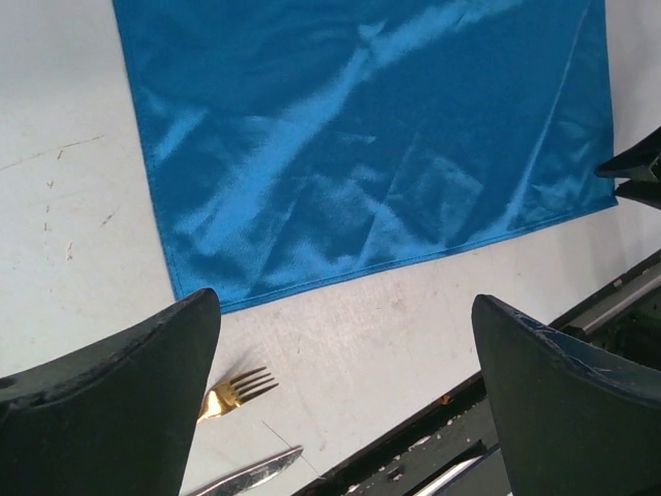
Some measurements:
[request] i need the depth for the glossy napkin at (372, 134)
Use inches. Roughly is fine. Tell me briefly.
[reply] The depth is 14 inches.
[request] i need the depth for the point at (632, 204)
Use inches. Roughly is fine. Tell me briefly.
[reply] The depth is 20 inches.
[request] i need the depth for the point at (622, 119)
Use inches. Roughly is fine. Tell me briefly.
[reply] The depth is 19 inches.
